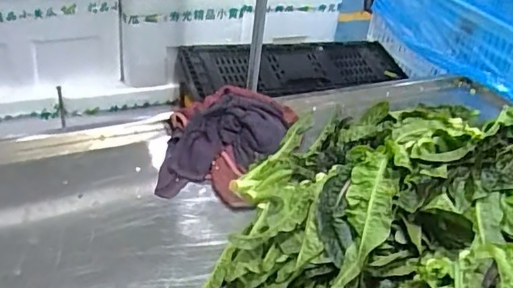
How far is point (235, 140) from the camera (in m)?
0.86
